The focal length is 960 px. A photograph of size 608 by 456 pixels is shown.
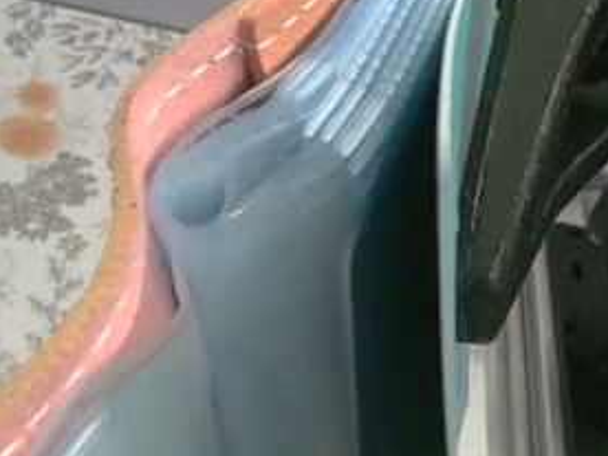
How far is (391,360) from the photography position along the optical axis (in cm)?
9.5

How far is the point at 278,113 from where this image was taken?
0.076 meters

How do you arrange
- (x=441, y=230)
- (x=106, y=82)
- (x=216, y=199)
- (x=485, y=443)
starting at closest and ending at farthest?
(x=216, y=199) → (x=441, y=230) → (x=485, y=443) → (x=106, y=82)

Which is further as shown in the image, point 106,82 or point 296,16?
point 106,82

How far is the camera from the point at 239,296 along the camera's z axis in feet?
0.259

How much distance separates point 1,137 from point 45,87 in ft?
0.196

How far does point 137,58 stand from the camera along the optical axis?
27.63 inches

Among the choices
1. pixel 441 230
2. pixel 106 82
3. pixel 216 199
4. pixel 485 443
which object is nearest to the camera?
pixel 216 199

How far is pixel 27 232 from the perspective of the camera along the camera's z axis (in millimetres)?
569

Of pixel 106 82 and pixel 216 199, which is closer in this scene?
pixel 216 199

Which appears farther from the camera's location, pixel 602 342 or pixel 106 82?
pixel 106 82

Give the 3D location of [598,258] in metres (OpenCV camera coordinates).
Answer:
(0.191, 0.020, 0.620)

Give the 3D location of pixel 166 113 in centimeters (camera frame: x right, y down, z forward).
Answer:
(-1.1, -0.9, 7.5)

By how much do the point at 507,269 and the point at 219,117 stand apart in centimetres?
4.8

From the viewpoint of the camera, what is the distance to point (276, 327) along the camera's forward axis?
8.2 centimetres

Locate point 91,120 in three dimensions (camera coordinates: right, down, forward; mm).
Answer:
(-144, -72, 647)

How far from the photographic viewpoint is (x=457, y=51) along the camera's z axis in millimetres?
93

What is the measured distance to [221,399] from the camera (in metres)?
0.085

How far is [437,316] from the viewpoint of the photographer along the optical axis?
103 mm

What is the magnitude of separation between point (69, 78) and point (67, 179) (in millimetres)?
101

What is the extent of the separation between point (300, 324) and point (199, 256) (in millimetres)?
13

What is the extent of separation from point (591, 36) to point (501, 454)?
44.2 cm
